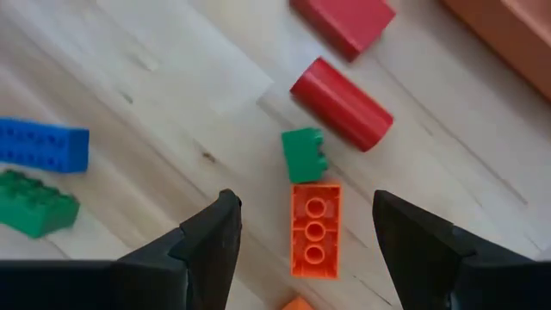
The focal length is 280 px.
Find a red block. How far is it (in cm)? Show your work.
Location: (325, 93)
Edge pixels: (303, 74), (381, 138)
Apparent span = √((381 − 303)² + (138 − 74)²) = 101 px
Real span ≈ 5.9 cm
Distance from the camera = focal length × real span / apparent span = 280 × 5.9 / 101 = 16.4 cm
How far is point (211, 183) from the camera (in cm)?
20.7
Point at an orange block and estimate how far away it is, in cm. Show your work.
Location: (316, 196)
Edge pixels: (315, 183), (315, 277)
Apparent span = 277 − 183 = 94 px
Real span ≈ 6.3 cm
Distance from the camera = focal length × real span / apparent span = 280 × 6.3 / 94 = 18.8 cm
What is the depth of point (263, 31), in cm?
18.9
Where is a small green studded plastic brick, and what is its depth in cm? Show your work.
Location: (39, 211)
Edge pixels: (21, 231), (43, 184)
Apparent span = √((43 − 21)² + (231 − 184)²) = 52 px
Real span ≈ 3.9 cm
Distance from the camera = focal length × real span / apparent span = 280 × 3.9 / 52 = 21.0 cm
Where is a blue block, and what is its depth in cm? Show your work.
Location: (43, 146)
Edge pixels: (40, 168), (46, 125)
Apparent span = √((46 − 40)² + (168 − 125)²) = 43 px
Real span ≈ 3.2 cm
Distance from the camera = focal length × real span / apparent span = 280 × 3.2 / 43 = 20.8 cm
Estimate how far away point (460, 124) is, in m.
0.18
